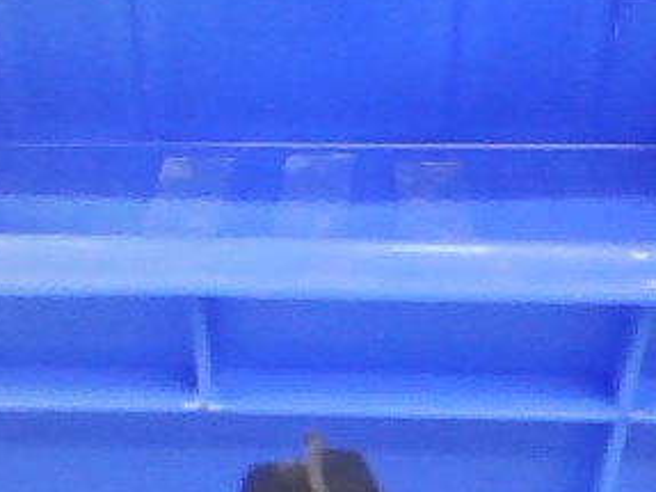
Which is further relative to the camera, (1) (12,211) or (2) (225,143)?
(2) (225,143)

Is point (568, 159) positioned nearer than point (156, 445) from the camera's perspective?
No

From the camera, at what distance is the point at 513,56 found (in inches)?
19.30

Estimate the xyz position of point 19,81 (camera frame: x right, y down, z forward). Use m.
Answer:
(-0.138, -0.074, 0.499)

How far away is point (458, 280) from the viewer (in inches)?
6.59

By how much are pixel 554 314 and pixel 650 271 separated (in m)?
0.016

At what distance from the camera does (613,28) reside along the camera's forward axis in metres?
0.483

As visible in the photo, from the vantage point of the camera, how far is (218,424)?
0.626 feet

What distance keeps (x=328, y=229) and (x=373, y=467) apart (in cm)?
27.2

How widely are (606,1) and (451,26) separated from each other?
6.5 centimetres

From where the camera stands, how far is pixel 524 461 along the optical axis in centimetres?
19.4

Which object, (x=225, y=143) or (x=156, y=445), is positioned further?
(x=225, y=143)

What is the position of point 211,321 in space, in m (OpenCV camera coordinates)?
(-0.018, 0.012, 0.176)

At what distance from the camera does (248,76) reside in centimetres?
49.6

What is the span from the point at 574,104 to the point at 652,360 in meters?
0.340

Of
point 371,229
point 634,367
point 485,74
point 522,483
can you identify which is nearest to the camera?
point 634,367

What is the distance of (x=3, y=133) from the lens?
51.4cm

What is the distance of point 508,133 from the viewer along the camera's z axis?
0.512 meters

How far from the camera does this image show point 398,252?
0.171 metres

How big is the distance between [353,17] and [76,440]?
1.046 ft

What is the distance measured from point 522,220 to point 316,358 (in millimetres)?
301

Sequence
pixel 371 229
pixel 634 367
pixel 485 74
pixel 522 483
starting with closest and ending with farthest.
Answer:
1. pixel 634 367
2. pixel 522 483
3. pixel 371 229
4. pixel 485 74

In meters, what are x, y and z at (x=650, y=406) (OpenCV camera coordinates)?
(0.051, 0.025, 0.181)
